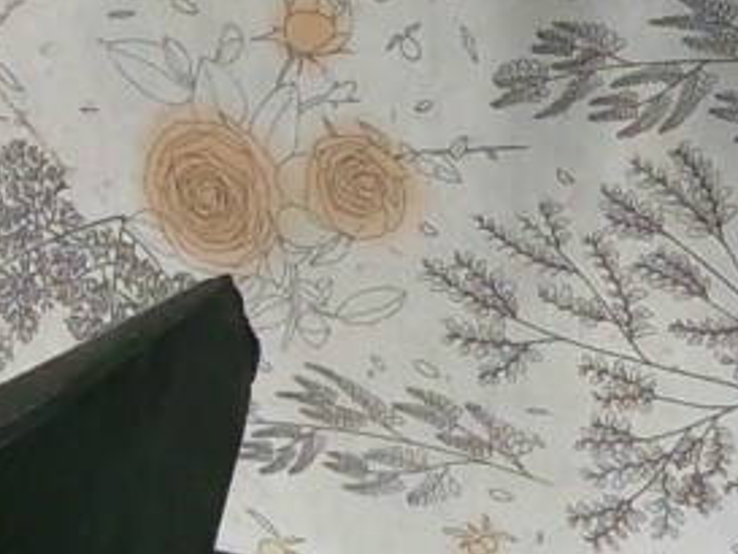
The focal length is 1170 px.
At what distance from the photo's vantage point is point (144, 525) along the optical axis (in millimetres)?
123

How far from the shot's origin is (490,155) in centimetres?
26.2

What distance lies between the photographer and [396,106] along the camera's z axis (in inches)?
10.57

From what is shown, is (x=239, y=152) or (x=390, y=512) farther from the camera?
(x=390, y=512)

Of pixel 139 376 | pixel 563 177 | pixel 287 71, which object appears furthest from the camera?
pixel 287 71

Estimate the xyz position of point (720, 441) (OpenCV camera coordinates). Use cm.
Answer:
(8.0, 3.8, 26.2)

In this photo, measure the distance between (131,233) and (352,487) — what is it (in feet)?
0.288

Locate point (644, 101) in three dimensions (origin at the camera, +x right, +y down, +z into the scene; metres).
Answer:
(0.058, -0.037, 0.240)

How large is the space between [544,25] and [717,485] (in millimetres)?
113

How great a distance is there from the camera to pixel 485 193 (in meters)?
0.266

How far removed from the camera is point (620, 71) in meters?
0.239

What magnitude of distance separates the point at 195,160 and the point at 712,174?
0.130 metres

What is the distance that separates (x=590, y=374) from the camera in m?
0.272

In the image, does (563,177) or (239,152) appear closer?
(563,177)

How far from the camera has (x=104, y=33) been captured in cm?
30.0

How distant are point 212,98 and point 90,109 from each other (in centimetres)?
3.8

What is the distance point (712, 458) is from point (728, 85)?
3.48 inches

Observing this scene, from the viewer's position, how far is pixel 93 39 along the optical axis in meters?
0.302

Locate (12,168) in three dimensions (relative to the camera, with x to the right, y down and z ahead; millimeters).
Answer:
(-93, -30, 331)

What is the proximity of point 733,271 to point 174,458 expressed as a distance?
5.99 inches

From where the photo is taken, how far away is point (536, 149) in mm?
256

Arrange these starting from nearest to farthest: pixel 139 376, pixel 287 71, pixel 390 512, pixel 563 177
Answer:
1. pixel 139 376
2. pixel 563 177
3. pixel 287 71
4. pixel 390 512

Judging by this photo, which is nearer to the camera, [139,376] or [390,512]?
[139,376]
